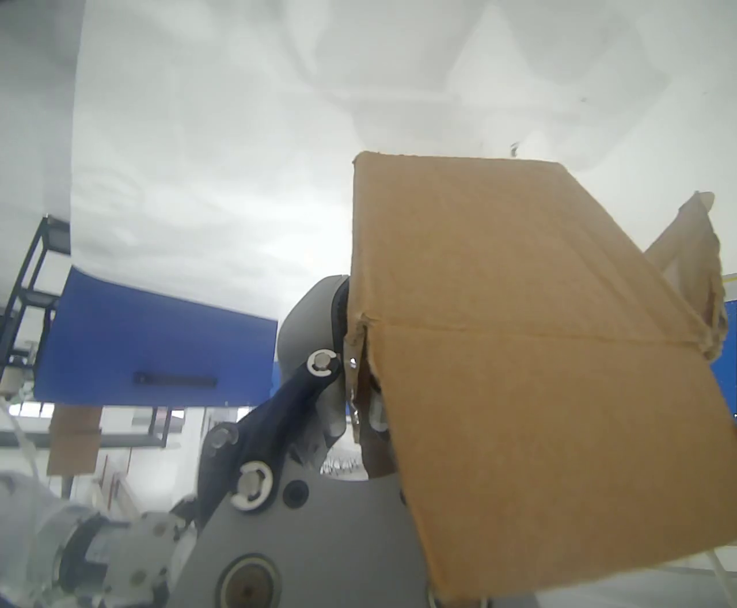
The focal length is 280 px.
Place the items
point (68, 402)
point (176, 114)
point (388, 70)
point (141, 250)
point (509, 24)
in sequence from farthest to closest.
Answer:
1. point (68, 402)
2. point (141, 250)
3. point (176, 114)
4. point (388, 70)
5. point (509, 24)

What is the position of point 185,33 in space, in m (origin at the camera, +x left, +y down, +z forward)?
(0.080, -0.125, 0.115)

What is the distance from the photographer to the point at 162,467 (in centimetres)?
717.2

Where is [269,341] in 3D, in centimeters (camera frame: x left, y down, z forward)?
(20.8, 8.8, 64.5)

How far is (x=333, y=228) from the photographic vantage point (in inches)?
10.54

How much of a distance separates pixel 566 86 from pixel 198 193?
25.8cm

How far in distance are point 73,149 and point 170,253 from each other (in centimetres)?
16.1

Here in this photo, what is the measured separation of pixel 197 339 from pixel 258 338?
0.127 metres

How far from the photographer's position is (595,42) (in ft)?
0.363

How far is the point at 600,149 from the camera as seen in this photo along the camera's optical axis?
16.7 centimetres

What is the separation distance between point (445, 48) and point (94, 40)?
16.7 cm

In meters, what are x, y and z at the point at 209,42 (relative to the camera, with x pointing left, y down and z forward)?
(0.070, -0.123, 0.120)

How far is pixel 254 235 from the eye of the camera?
11.20 inches

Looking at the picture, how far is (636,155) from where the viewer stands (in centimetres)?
16.8

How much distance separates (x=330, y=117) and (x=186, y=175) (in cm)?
12.4

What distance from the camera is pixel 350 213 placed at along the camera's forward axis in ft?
0.805

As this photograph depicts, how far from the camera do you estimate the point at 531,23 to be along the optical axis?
0.108 metres

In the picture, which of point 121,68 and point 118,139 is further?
point 118,139

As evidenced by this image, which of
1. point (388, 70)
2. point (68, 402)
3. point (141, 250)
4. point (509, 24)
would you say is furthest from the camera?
point (68, 402)

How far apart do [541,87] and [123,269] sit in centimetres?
49.2

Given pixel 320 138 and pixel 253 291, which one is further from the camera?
pixel 253 291

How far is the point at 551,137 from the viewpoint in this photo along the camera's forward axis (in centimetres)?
16.3
